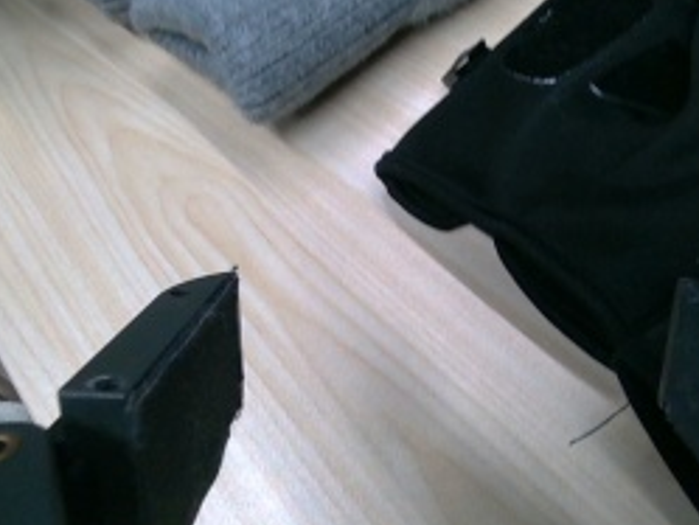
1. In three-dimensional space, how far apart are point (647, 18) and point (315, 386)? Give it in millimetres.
133 millimeters.
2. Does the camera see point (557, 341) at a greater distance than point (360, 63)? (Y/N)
N.
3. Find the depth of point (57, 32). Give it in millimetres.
269 millimeters.
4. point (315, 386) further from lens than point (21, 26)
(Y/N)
N.
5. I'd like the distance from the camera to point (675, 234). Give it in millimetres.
120 millimeters.
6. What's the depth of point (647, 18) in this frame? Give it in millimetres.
162 millimeters.
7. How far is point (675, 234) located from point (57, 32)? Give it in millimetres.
259 millimeters.
